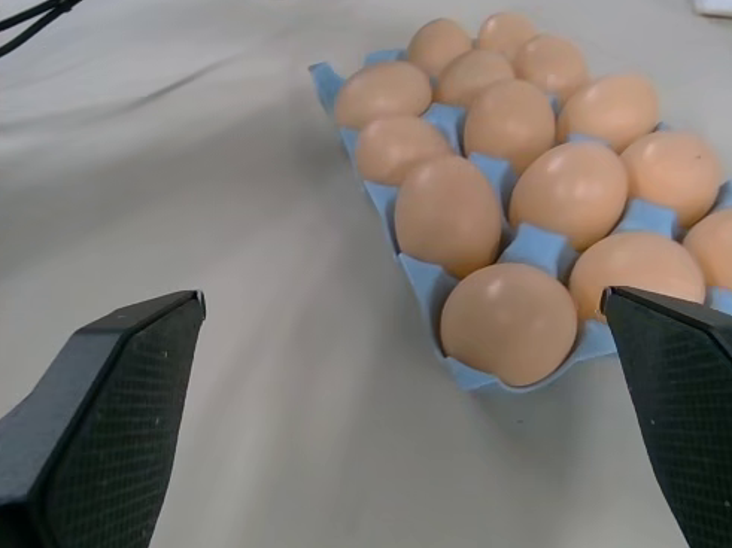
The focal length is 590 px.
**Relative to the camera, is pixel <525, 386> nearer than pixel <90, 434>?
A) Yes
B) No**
B)

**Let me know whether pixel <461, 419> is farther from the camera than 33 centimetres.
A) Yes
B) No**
B)

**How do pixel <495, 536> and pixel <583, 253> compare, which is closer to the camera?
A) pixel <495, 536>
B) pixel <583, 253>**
A)

